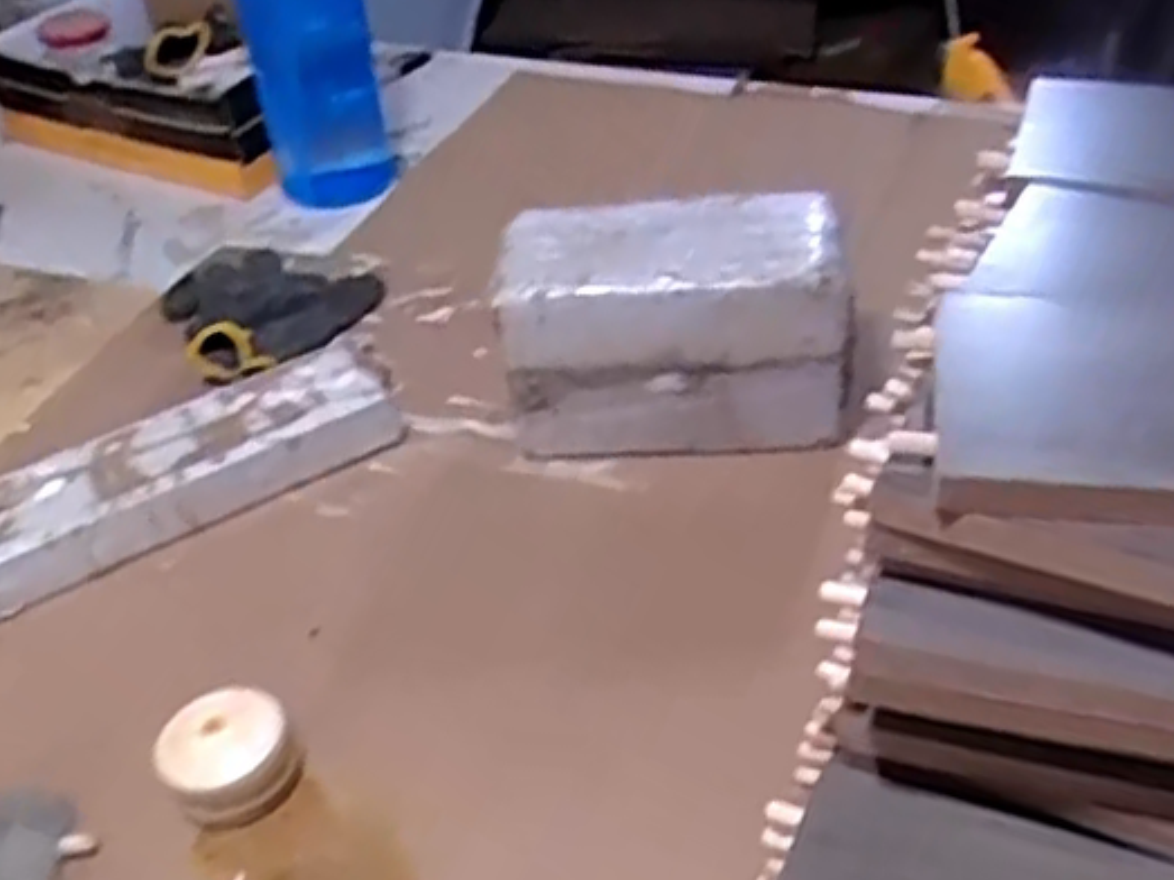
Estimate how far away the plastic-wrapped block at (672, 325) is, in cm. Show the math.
Edges: (495, 323), (852, 323)
Real span: about 22.0 cm
Span in the image = 852 - 495 = 357 px
Focal length: about 1280 px
Depth = focal length * real span / span in the image = 1280 * 22.0 / 357 = 78.9 cm
